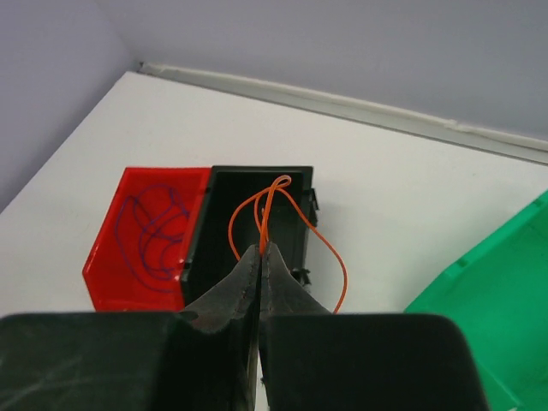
Which has the larger depth value, the point at [480, 252] or the point at [319, 69]? The point at [319, 69]
Depth of the point at [56, 261] from the viewer, in cm? 48.4 cm
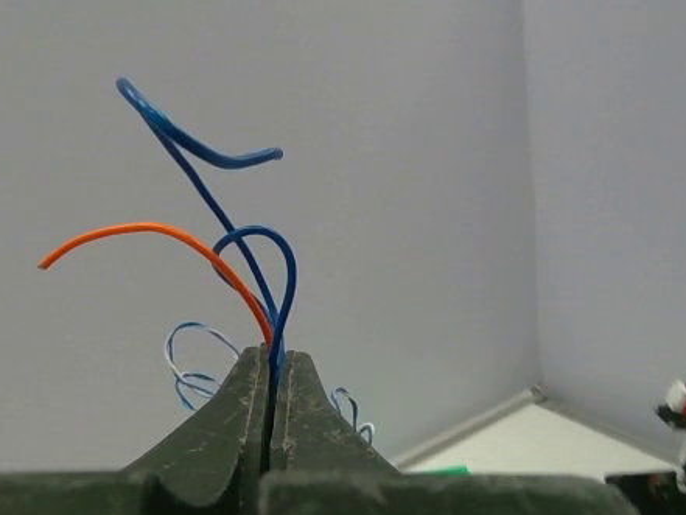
Which has the larger depth value, the point at [108, 318] or the point at [363, 453]? The point at [108, 318]
Depth of the point at [154, 167] from the viewer, in cm? 69.7 cm
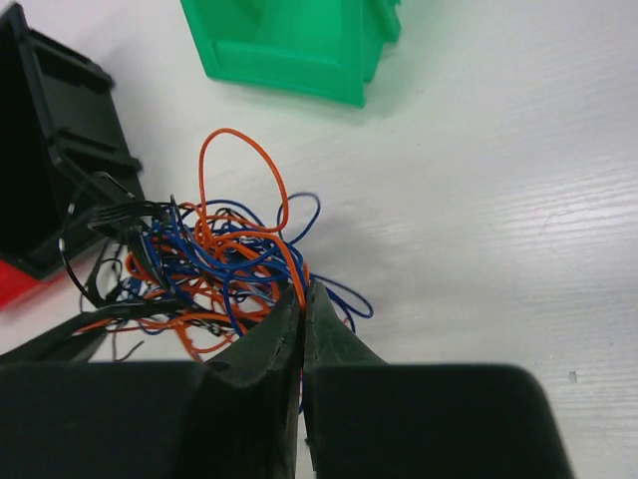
Which has the larger depth value, the point at [155, 349] or the point at [80, 46]? The point at [80, 46]
Depth of the point at [250, 344] from the viewer, in cm? 8.8 cm
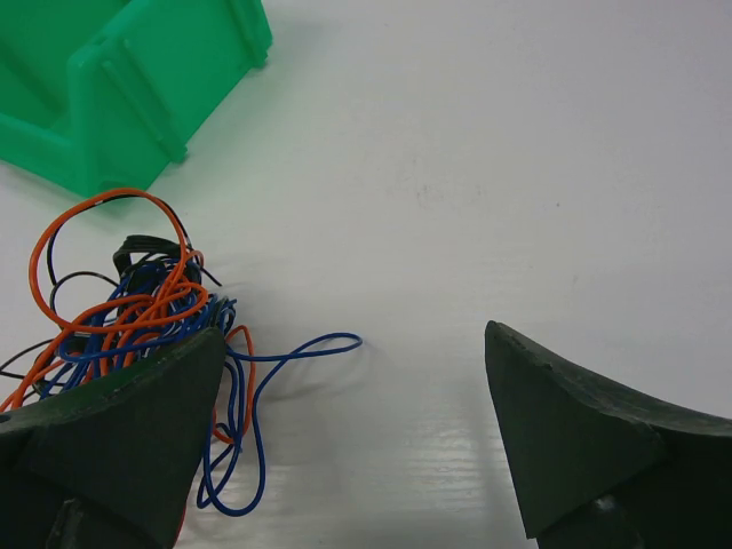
Which has the larger depth value, the point at [509, 349] or the point at [386, 326]? The point at [386, 326]
Depth of the point at [518, 319] from the viewer, in cm? 19.5 cm
